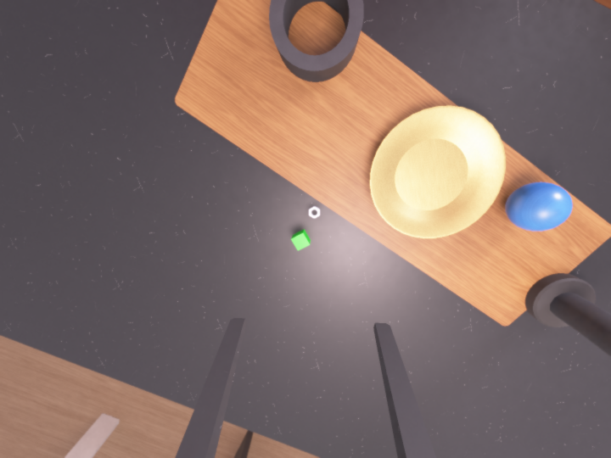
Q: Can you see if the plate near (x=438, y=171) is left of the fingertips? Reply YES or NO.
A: NO.
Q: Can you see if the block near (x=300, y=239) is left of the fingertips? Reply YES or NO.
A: YES.
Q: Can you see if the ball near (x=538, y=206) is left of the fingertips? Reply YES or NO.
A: NO.
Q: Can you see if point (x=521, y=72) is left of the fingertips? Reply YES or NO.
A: NO.
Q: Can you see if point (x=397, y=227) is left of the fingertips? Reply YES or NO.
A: NO.
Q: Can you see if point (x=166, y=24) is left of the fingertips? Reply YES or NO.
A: YES.
